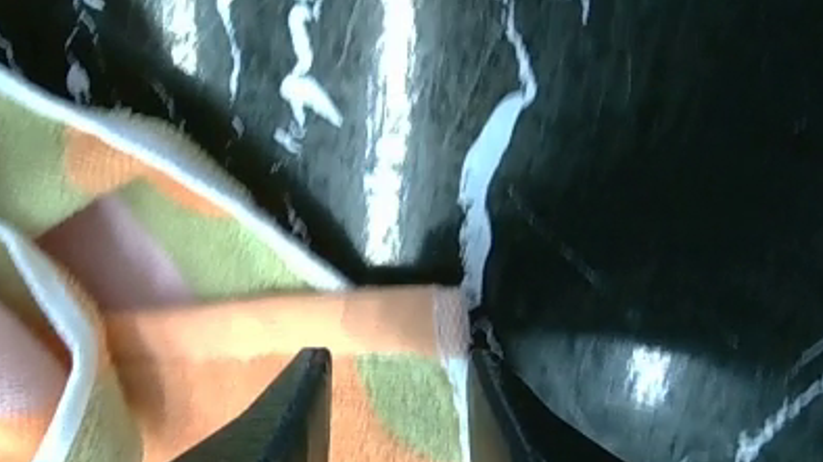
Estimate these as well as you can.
What's the remaining forward stroke to the towel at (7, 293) (centimetres)?
2.1

The towel is on the left or the right of the end effector?
left

